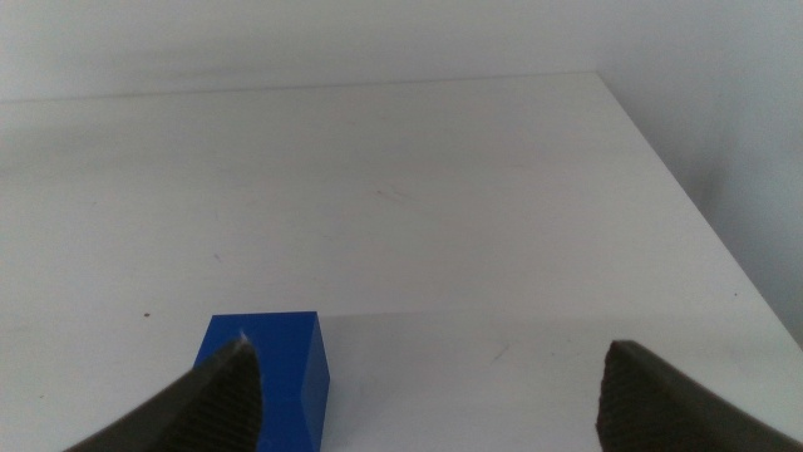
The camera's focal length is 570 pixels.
> How far is the blue cube in front of your fingers, counting only the gripper's forward direction, in mm? Number only.
134
> Please say whether the blue cube lies to the right of the robot's hand. (Y/N)
N.
